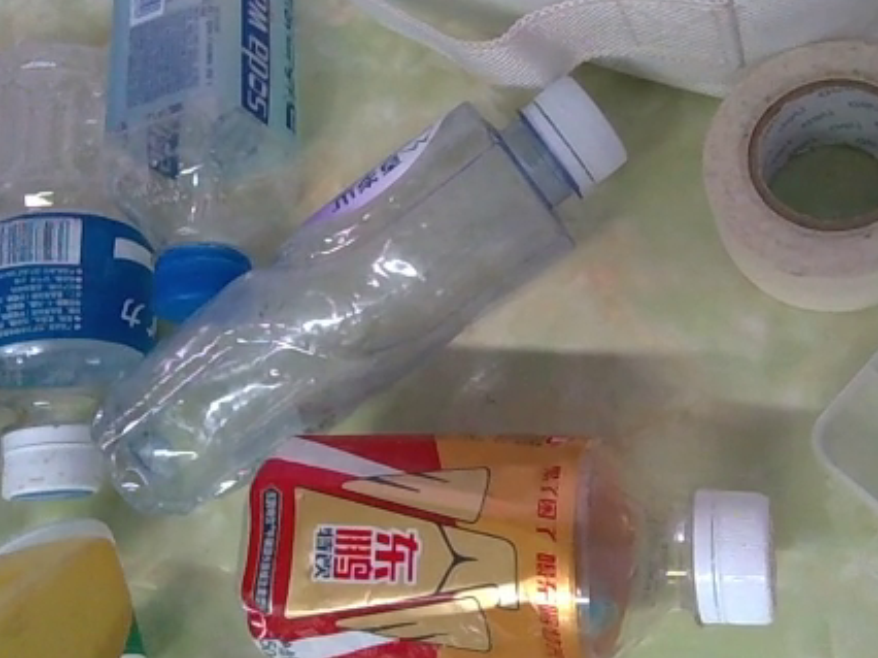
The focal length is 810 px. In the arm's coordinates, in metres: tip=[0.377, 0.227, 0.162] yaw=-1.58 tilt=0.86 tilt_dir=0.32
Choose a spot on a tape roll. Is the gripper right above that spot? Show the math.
Tape roll: pixel (841, 196)
Going straight down, the gripper lands at: (682, 564)
Gap right in the image ≈ 0.048 m
Gap up in the image ≈ 0.099 m
Image right, in the arm's axes = (cos(yaw), sin(yaw)) = (cos(-1.58), sin(-1.58)) = (-0.009, -1.000)
Image up, in the arm's axes = (-sin(yaw), cos(yaw)) = (1.000, -0.009)
Move = gap right · image right + gap up · image up = 0.048 · (-0.009, -1.000) + 0.099 · (1.000, -0.009) = (0.099, -0.049) m
Target = tip + move = (0.377, 0.227) + (0.099, -0.049) = (0.476, 0.178) m
Length of the move = √(0.099² + (-0.049)²) = 0.110 m
Lined up (within 0.02 m)? 0.110 ≥ 0.02, so no
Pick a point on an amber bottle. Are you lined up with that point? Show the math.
Amber bottle: pixel (442, 553)
Going straight down, the gripper lands at: (682, 564)
Gap right in the image ≈ -0.053 m
Gap up in the image ≈ 0.004 m
Image right, in the arm's axes = (cos(yaw), sin(yaw)) = (cos(-1.58), sin(-1.58)) = (-0.009, -1.000)
Image up, in the arm's axes = (-sin(yaw), cos(yaw)) = (1.000, -0.009)
Move = gap right · image right + gap up · image up = -0.053 · (-0.009, -1.000) + 0.004 · (1.000, -0.009) = (0.004, 0.053) m
Target = tip + move = (0.377, 0.227) + (0.004, 0.053) = (0.381, 0.280) m
Length of the move = √(0.004² + 0.053²) = 0.053 m
Lined up (within 0.02 m)? 0.053 ≥ 0.02, so no
